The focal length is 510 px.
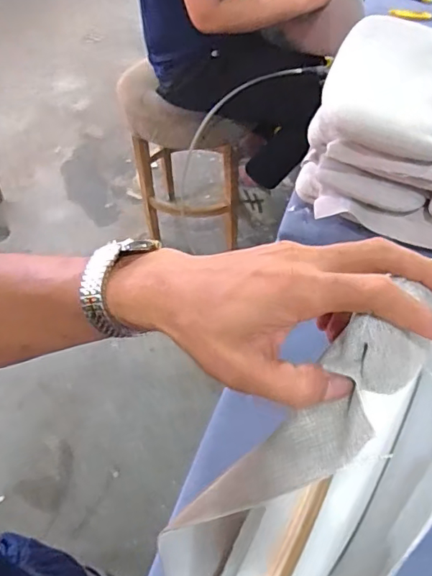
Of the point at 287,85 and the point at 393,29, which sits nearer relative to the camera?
the point at 393,29

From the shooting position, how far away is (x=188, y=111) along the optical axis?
157.6 centimetres

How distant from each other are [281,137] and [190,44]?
0.41 m

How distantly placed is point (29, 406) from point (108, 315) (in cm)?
135.9

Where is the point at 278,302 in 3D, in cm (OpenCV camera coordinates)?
(3.3, 0.7, 25.1)

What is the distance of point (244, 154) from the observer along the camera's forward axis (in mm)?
1762

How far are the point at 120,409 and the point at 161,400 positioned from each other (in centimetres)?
11.8

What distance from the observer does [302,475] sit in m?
0.26

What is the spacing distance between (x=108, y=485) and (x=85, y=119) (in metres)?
1.93

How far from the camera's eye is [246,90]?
4.586 ft

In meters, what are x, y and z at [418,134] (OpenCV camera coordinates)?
(0.300, -0.227, 0.708)

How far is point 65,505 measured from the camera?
1.41m

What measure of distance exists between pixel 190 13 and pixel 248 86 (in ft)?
0.74

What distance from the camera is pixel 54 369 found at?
161.8cm

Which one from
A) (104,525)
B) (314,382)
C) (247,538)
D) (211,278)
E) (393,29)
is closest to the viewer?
(314,382)

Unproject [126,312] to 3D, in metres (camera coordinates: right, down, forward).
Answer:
(-0.047, 0.014, 0.292)

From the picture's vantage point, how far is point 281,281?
254 millimetres

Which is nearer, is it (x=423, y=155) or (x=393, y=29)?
(x=423, y=155)

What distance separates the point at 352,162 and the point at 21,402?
1203 millimetres

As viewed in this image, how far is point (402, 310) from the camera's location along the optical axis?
23.7 cm

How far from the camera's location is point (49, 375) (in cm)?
161.1

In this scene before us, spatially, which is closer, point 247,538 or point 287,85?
point 247,538

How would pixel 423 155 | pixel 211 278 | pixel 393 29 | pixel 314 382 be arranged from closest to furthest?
pixel 314 382 → pixel 211 278 → pixel 423 155 → pixel 393 29
